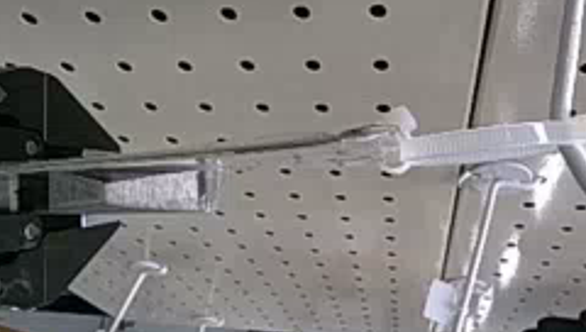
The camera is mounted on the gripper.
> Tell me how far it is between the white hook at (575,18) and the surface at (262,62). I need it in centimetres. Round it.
approx. 13 cm
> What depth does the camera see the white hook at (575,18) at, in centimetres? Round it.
approx. 15 cm
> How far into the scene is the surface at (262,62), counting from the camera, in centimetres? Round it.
approx. 23 cm
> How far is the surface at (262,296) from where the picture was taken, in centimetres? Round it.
approx. 52 cm
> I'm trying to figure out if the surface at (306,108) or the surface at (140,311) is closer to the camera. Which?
the surface at (306,108)
